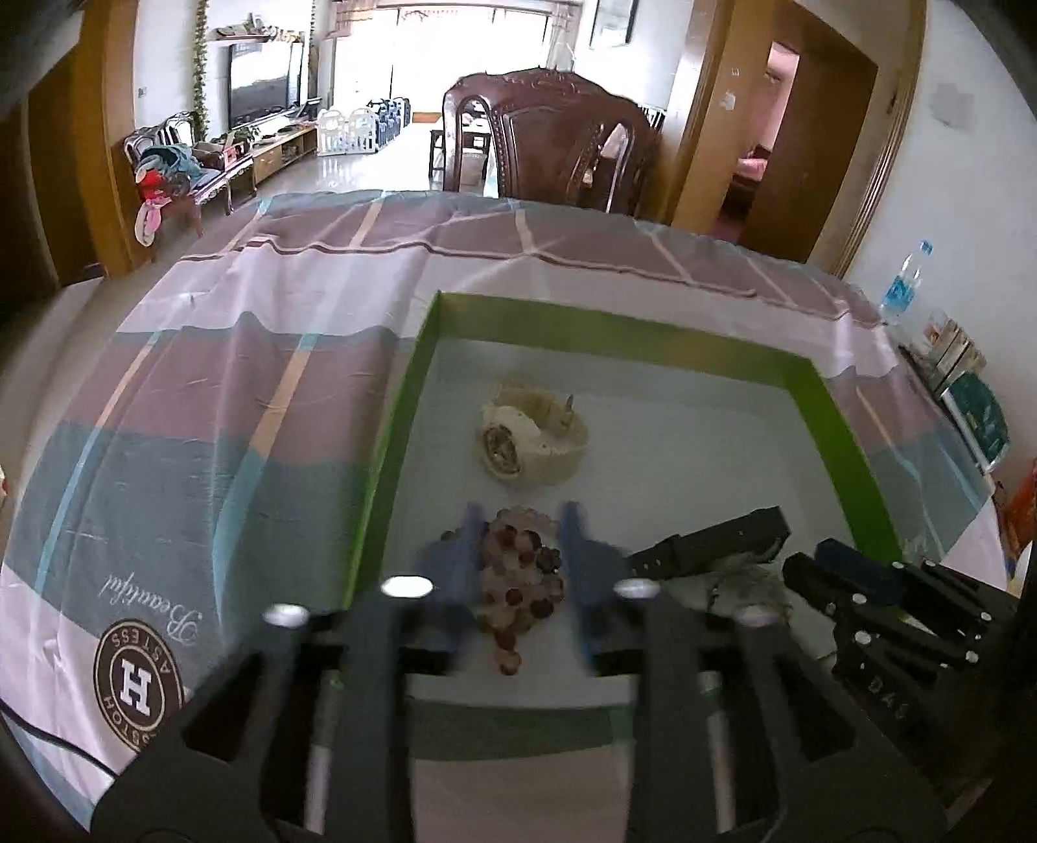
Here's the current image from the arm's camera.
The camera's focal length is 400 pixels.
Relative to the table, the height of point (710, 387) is 3 cm.
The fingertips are 8 cm off the table.
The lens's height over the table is 20 cm.
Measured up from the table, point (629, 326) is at 7 cm.
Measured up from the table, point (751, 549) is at 3 cm.
